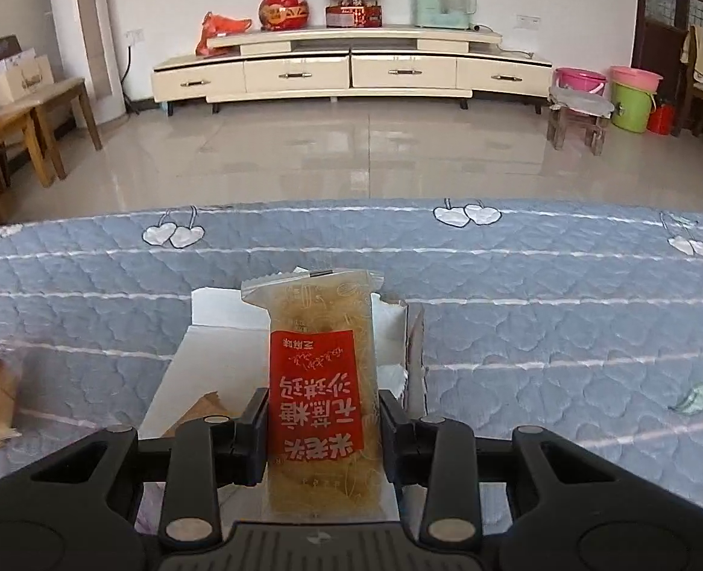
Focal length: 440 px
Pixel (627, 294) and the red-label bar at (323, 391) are 330 mm apart.
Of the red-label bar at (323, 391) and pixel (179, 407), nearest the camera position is the red-label bar at (323, 391).
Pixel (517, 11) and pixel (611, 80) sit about 689 mm from each other.
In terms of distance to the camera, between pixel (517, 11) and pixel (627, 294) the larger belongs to pixel (517, 11).
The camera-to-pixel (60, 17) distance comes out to 1853 mm.
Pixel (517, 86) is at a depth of 2149 mm.
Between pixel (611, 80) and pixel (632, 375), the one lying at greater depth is pixel (611, 80).
